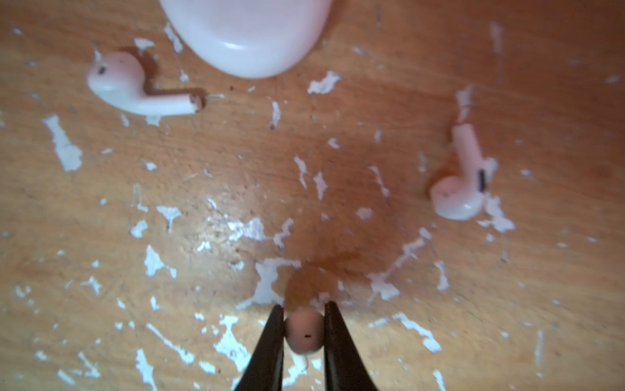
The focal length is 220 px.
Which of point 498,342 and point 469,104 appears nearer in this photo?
point 469,104

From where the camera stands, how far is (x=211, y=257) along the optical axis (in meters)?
0.097

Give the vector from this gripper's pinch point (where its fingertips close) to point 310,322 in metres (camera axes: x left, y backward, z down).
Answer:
(-0.003, 0.006, 0.000)

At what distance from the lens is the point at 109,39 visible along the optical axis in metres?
0.076

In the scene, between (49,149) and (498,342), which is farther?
(498,342)

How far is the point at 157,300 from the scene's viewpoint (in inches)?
4.03

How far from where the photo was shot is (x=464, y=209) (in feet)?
0.259

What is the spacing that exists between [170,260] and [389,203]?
3.87 inches

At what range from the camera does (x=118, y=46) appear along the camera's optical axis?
76mm

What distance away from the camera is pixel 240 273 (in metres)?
0.099

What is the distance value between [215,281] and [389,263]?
0.079 metres

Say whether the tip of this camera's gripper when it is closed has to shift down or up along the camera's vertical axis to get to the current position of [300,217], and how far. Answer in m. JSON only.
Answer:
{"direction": "up", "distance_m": 0.039}

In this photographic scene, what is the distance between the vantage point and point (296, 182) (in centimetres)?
8.9

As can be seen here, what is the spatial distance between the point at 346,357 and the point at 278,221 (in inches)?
1.97

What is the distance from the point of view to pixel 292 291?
101 mm

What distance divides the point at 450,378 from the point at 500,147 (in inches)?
4.43

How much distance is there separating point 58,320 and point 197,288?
0.235ft

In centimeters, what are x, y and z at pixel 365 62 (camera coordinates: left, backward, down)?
(-2.1, -7.8, -4.2)

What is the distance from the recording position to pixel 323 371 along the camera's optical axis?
0.114 m

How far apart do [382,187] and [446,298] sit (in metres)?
0.061

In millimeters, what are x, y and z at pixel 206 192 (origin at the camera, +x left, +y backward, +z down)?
(40, -90, 1)

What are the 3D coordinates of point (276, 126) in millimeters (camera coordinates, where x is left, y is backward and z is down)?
(11, -83, -22)

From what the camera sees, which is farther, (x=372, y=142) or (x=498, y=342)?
(x=498, y=342)

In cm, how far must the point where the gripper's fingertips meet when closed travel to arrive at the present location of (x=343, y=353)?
3.2

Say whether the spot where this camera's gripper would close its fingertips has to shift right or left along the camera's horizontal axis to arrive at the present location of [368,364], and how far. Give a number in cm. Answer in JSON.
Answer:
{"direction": "right", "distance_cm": 3.3}
